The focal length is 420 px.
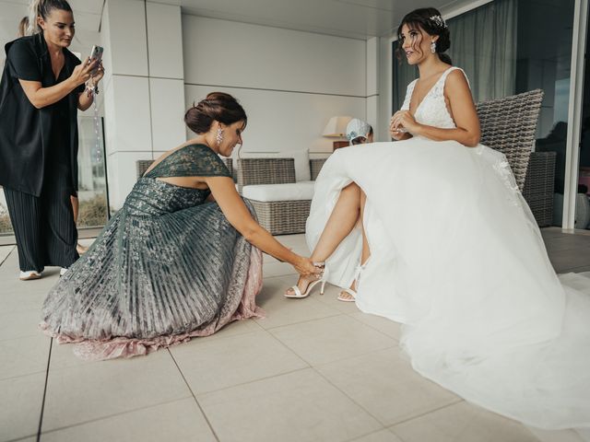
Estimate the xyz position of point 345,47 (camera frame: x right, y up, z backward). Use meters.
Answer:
(0.75, 2.60, -6.34)

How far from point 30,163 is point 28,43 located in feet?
2.15

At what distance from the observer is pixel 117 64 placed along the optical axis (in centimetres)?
484

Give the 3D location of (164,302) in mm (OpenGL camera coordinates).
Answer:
(-482, -302, -1565)

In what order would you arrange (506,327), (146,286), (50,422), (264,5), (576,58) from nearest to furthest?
(50,422) < (506,327) < (146,286) < (576,58) < (264,5)

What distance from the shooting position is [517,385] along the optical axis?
1.12 meters

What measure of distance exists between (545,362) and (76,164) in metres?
2.61

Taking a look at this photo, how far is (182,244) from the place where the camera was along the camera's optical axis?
1656mm

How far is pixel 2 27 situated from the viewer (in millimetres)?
5160

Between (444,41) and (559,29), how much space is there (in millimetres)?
3191

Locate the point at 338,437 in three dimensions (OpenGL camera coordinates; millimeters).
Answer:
(102, -507, -988)

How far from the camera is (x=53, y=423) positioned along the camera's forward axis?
1071mm

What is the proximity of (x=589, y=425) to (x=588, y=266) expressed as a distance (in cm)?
212

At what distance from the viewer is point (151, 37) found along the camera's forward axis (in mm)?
4965

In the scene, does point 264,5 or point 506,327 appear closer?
point 506,327

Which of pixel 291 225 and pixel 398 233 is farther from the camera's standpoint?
pixel 291 225

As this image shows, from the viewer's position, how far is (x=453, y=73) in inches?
74.9

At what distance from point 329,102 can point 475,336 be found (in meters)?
5.39

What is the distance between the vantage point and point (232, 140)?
1.88 metres

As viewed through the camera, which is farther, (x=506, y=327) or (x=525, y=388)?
(x=506, y=327)

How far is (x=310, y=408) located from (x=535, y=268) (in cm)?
91

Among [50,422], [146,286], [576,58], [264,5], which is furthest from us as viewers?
[264,5]

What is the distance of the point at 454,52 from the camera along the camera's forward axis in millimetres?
5496
